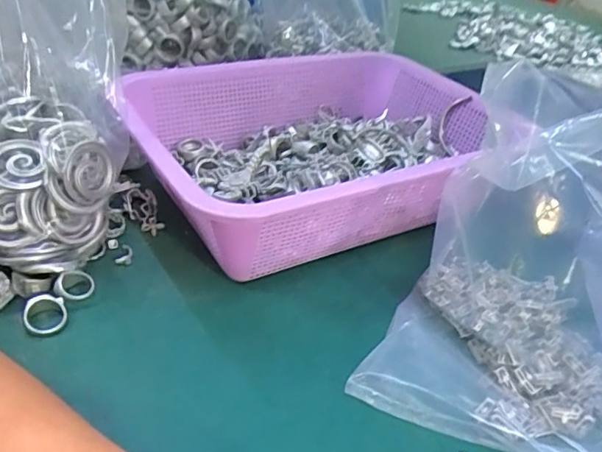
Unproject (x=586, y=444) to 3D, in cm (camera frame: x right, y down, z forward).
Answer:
(15.0, 11.4, 28.3)

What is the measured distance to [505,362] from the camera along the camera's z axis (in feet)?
1.050

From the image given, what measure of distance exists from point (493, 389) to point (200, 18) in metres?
0.444

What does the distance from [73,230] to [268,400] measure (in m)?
0.163

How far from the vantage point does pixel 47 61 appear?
0.378 metres

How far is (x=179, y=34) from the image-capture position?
549 mm

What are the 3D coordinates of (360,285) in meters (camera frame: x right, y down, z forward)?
(0.042, 0.042, 0.385)

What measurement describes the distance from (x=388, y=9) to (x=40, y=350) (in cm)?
50.2

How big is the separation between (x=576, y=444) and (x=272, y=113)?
1.188 feet

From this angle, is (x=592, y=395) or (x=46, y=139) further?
(x=46, y=139)

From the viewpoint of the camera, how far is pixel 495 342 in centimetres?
32.5

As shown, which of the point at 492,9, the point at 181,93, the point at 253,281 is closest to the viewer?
the point at 253,281

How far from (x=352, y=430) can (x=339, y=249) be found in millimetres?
147

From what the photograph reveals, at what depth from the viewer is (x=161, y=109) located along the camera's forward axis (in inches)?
18.41

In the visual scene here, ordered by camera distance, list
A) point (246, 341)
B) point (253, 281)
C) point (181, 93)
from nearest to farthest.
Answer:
1. point (246, 341)
2. point (253, 281)
3. point (181, 93)

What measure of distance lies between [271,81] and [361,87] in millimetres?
105

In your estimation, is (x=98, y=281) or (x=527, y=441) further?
(x=98, y=281)

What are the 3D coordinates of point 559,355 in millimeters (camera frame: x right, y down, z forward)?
(153, 77, 320)

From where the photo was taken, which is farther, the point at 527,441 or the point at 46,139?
the point at 46,139

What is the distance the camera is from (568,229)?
0.370 meters

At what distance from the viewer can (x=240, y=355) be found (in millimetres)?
320

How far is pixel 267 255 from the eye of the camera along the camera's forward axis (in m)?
0.352

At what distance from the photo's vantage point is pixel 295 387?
11.95 inches
